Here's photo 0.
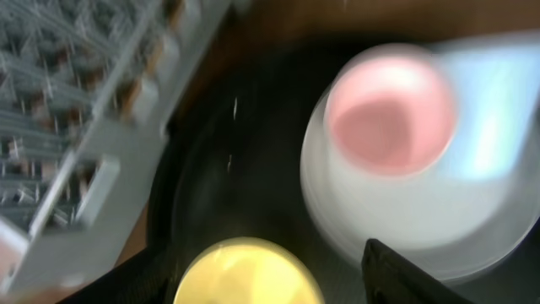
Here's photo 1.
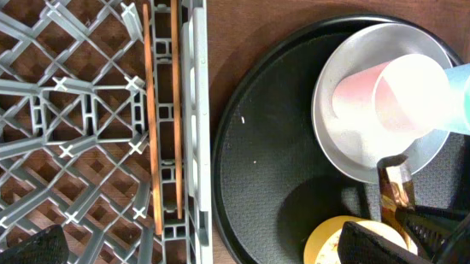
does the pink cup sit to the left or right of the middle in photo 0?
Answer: Right.
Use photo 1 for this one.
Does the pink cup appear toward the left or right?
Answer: Right.
